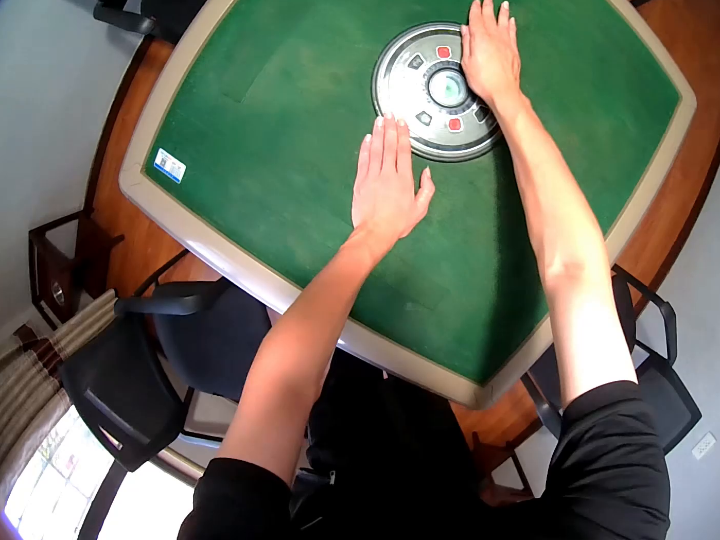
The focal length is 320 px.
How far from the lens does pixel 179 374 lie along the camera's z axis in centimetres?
104.1

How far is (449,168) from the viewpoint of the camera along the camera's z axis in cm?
44.9

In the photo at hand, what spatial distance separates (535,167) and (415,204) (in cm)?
18.5

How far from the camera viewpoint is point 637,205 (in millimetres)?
424

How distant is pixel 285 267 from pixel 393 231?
193 mm

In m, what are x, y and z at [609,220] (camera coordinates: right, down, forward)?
(0.457, -0.088, 0.445)

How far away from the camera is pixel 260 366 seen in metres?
0.291

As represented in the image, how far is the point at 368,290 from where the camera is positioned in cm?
52.9

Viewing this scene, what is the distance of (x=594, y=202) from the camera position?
0.441 meters

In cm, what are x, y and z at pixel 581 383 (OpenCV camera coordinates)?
(17.6, 9.7, 19.9)

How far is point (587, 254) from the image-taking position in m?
0.253

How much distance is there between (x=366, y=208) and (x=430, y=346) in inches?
10.92

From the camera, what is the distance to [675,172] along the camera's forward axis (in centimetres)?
91.6

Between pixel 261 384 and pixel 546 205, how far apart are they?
0.346 m

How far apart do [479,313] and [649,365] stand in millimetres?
964

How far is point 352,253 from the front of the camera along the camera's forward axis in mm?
409

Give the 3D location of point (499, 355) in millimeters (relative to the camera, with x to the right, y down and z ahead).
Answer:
(269, 174, 564)
